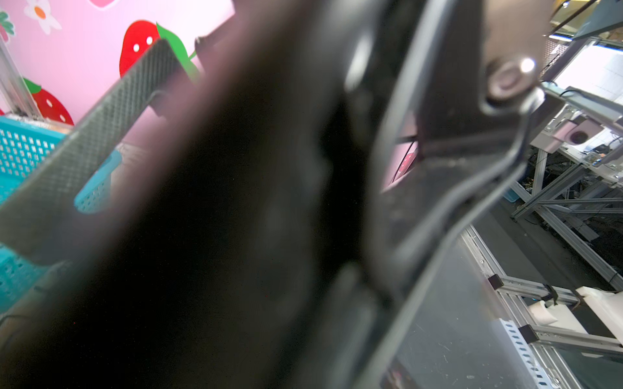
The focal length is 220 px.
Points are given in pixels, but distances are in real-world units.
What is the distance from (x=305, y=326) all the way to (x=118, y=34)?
610 mm

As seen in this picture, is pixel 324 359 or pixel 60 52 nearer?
pixel 324 359

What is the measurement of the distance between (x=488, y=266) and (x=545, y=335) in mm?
153

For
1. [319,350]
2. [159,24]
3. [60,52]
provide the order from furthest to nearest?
1. [60,52]
2. [159,24]
3. [319,350]

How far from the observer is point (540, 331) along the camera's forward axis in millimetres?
470

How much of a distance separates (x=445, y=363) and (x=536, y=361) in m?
0.231

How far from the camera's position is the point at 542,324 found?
0.484 m

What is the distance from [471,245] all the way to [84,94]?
1030mm

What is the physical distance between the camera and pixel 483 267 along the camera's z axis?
56.1cm

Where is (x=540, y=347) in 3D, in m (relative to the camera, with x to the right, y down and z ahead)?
(0.499, 0.288, 0.458)

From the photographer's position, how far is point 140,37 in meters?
0.423

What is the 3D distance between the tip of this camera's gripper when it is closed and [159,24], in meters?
0.548

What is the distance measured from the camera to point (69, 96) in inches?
19.73

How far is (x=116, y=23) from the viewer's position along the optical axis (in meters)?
0.408

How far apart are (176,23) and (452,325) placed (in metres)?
0.755

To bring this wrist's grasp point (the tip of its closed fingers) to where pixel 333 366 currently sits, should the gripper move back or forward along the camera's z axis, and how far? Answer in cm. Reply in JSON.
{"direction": "back", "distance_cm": 4.6}

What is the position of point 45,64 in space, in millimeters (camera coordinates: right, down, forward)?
(-540, -271, 457)

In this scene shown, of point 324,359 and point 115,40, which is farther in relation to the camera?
point 115,40

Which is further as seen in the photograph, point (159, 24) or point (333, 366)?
point (159, 24)

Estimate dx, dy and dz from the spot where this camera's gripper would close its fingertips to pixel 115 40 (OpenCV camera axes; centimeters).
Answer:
(-36.8, -34.7, 33.1)

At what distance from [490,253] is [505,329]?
20.8cm

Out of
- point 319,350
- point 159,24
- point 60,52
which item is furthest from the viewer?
point 60,52

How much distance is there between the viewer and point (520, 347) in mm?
446

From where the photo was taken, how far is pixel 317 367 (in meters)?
0.049

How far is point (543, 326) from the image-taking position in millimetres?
482

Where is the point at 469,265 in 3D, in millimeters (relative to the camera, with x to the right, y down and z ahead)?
(418, 151, 550)
